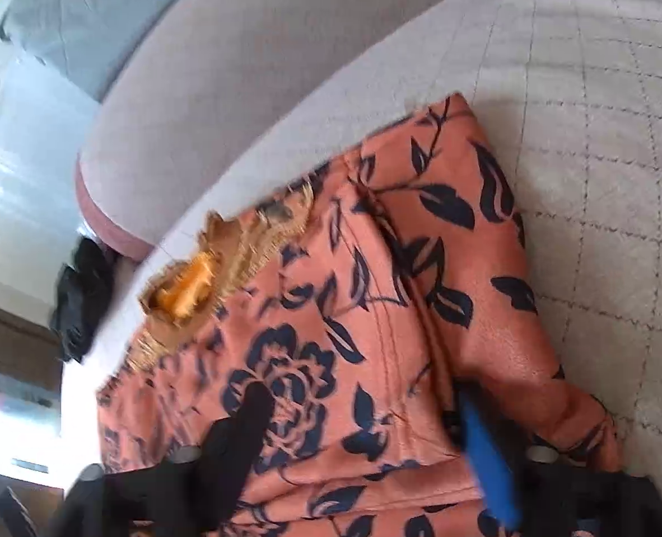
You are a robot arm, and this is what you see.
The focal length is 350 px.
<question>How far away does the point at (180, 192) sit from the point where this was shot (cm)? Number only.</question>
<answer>44.6</answer>
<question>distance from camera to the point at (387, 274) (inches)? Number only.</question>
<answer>5.2</answer>
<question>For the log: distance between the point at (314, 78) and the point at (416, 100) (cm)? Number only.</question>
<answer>19.2</answer>
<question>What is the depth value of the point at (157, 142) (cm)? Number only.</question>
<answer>39.3</answer>
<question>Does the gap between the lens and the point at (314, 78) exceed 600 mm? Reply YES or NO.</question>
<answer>NO</answer>
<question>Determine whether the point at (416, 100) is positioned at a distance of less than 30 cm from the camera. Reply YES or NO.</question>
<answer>YES</answer>
